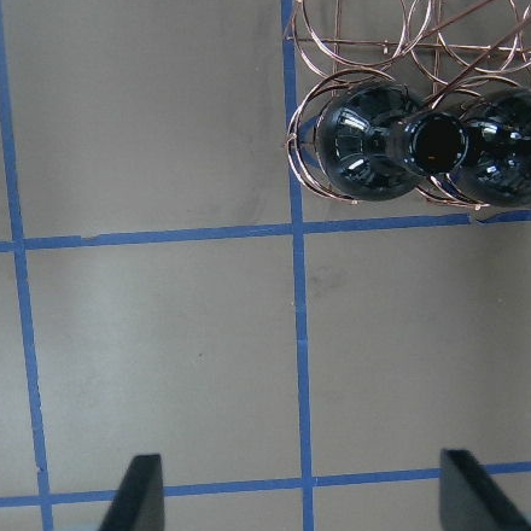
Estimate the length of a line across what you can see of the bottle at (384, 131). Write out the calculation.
True size ≈ 6.9 cm
Edge pixels: (359, 84), (413, 187)
Size in the image = √((413 − 359)² + (187 − 84)²) = 116 px
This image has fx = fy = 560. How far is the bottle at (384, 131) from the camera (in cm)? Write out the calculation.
Depth = focal length × true size / size in the image = 560 × 6.9 / 116 = 33.3 cm
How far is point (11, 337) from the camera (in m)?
0.494
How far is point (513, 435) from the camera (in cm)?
52.2
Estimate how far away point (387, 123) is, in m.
0.301
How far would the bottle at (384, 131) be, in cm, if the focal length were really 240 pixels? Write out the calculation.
Depth = focal length × true size / size in the image = 240 × 6.9 / 116 = 14.3 cm
